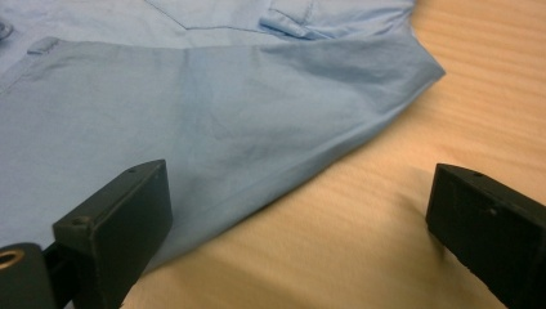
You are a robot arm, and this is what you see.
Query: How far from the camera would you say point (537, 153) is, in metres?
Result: The depth is 0.117m.
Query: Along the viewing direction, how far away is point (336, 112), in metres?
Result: Its depth is about 0.102m.
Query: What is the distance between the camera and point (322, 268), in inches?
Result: Its depth is about 4.1in.
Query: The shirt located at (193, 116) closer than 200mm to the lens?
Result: yes
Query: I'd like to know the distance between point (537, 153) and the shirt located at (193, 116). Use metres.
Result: The distance is about 0.145m.
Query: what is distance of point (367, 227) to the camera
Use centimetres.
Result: It's about 10.8cm away.
